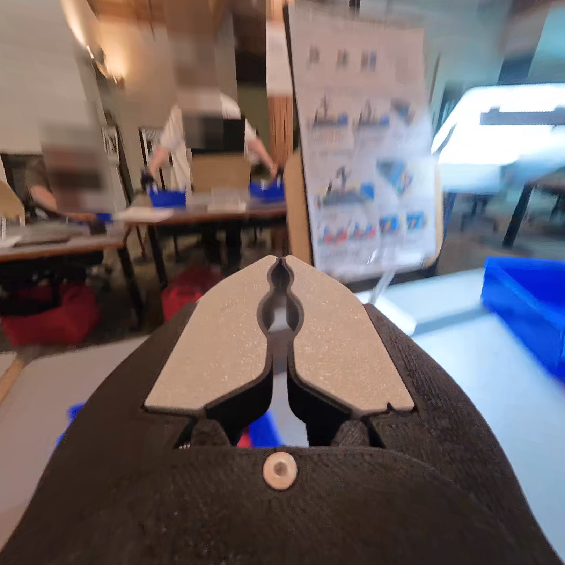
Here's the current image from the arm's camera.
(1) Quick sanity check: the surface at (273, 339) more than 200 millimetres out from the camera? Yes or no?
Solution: Yes
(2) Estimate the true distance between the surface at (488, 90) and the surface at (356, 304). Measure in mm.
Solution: About 641 millimetres
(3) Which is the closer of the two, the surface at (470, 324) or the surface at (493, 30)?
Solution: The surface at (470, 324)
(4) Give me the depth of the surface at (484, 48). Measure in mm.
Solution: About 4628 millimetres
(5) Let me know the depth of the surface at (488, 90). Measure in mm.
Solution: About 505 millimetres
